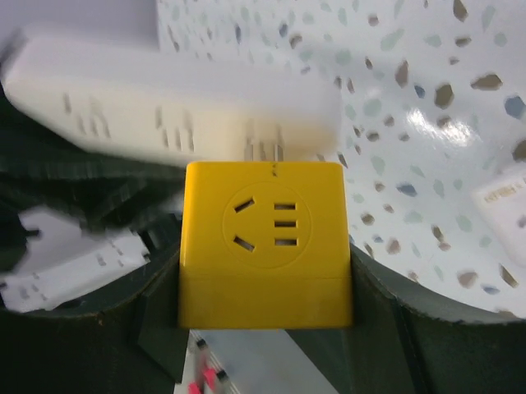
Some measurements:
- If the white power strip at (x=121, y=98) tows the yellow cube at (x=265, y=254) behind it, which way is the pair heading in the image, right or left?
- Left.
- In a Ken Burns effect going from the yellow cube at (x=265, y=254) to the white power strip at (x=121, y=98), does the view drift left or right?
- Left.
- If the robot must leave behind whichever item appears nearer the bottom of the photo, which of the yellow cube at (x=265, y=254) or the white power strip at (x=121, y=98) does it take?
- The white power strip.
